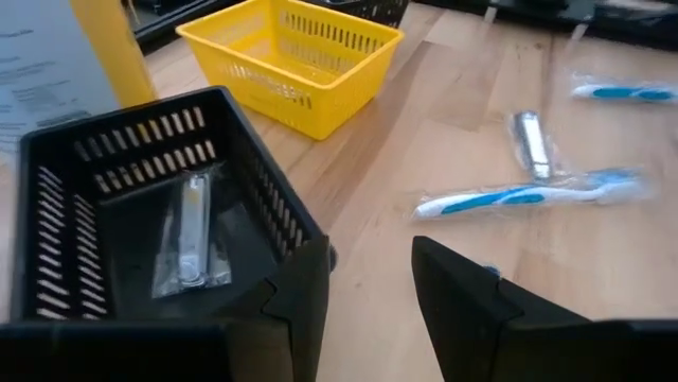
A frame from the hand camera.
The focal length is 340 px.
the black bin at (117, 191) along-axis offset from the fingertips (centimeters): 11
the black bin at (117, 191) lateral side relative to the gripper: left
